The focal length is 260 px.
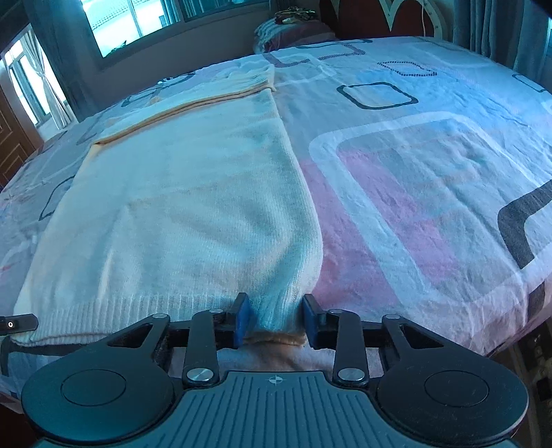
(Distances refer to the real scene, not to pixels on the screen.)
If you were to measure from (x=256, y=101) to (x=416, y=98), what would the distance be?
25.3 cm

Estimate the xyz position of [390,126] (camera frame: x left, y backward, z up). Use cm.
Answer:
(-13.9, -26.9, 13.6)

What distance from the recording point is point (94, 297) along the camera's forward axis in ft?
0.56

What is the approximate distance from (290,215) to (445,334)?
0.469 ft

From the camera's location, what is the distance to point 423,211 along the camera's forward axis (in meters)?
0.19

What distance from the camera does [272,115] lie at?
0.32 metres

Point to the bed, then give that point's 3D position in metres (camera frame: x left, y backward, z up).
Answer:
(431, 179), at (-0.145, -0.206, 0.055)

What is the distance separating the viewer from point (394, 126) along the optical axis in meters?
0.27

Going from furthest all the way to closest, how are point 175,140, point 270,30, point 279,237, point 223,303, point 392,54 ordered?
point 270,30 > point 392,54 > point 175,140 > point 279,237 > point 223,303

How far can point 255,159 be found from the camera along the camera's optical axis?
0.850 feet

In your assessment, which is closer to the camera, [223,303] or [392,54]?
[223,303]

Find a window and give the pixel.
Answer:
(137,20)

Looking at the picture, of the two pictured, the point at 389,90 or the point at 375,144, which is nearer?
the point at 375,144

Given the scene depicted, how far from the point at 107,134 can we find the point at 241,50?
184.0cm

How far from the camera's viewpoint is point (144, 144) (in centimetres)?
35.0

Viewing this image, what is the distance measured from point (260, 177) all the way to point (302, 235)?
0.08 metres

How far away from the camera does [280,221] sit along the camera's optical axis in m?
0.20

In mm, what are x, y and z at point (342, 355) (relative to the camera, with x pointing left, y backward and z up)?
(-19, -65, -33)

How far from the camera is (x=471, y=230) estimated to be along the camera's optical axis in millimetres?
164
